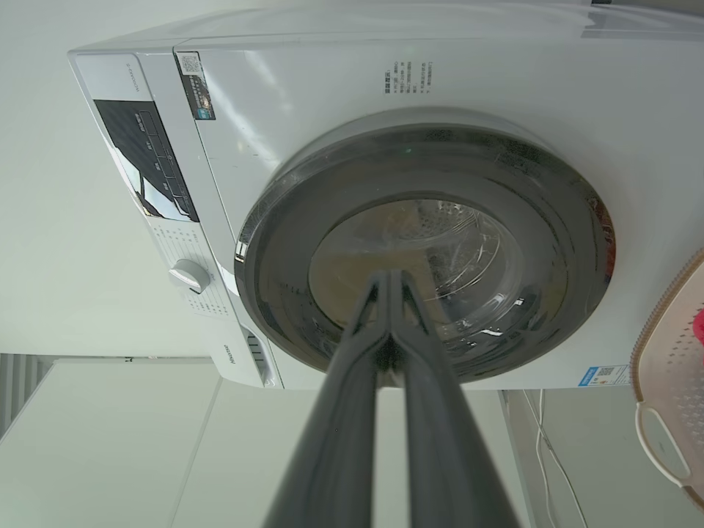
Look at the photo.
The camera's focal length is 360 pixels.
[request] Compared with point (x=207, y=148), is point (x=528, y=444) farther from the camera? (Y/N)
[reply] Y
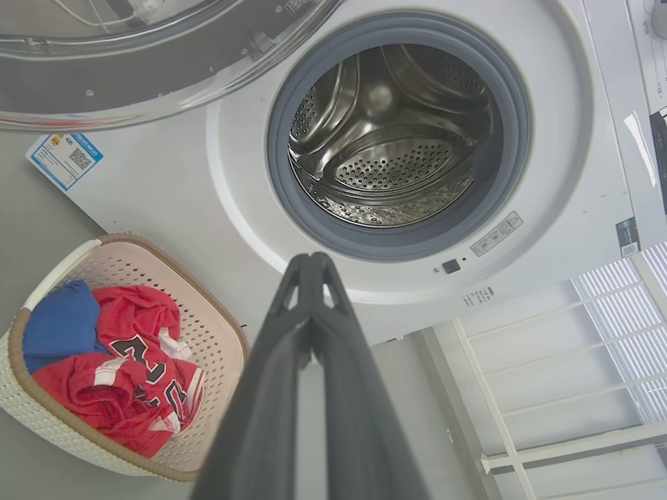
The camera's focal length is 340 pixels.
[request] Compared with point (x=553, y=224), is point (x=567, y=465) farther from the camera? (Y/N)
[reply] Y
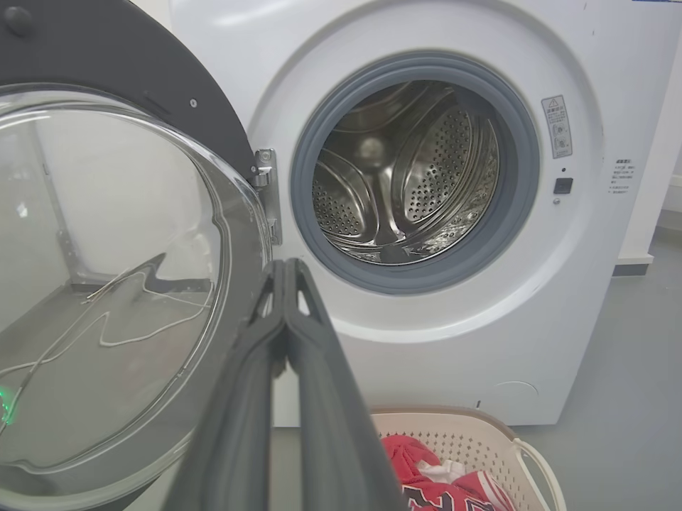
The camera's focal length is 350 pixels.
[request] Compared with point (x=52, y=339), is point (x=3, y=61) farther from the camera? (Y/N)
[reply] N
